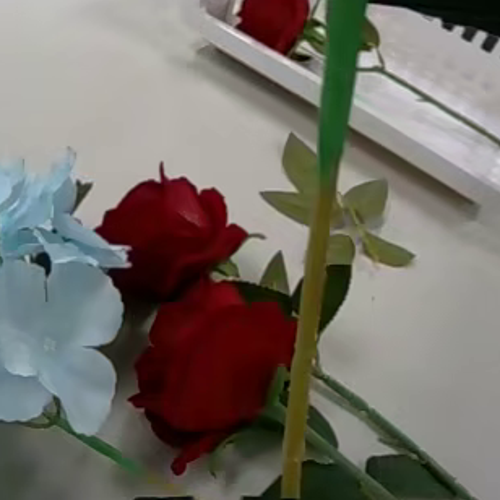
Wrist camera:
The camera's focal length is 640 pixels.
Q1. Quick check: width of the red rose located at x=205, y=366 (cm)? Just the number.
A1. 7.8

